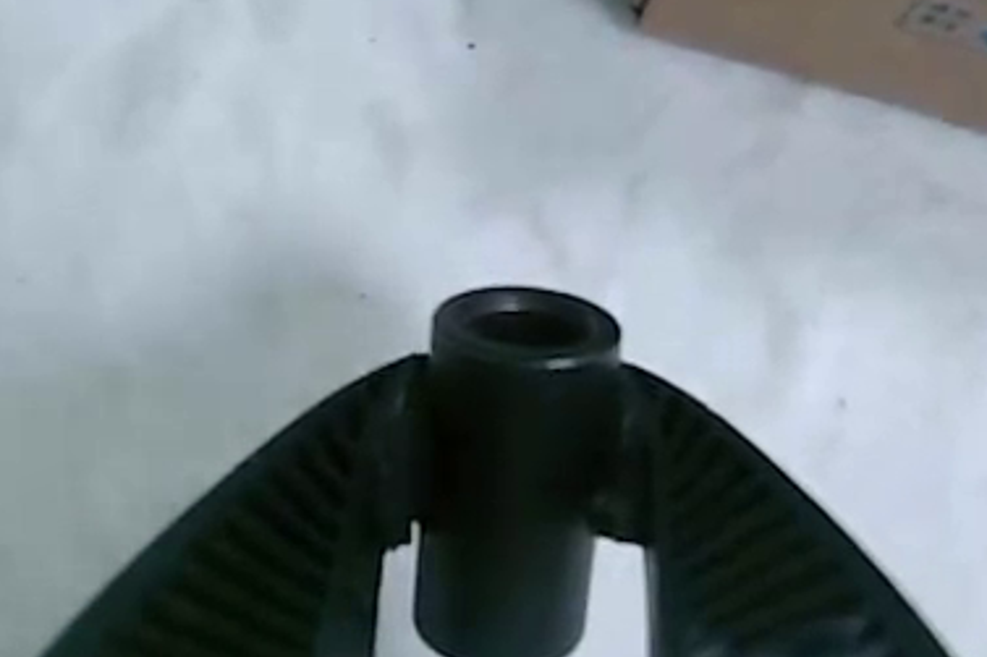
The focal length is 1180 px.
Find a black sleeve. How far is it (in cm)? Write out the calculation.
Location: (517, 488)
Edge pixels: (417, 474), (603, 485)
Apparent size = √((603 − 417)² + (485 − 474)²) = 186 px
Actual size ≈ 1.9 cm
Depth = focal length × actual size ÷ apparent size = 1180 × 1.9 ÷ 186 = 12.1 cm
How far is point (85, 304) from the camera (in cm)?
15.3
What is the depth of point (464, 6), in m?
0.174
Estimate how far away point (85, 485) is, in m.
0.146
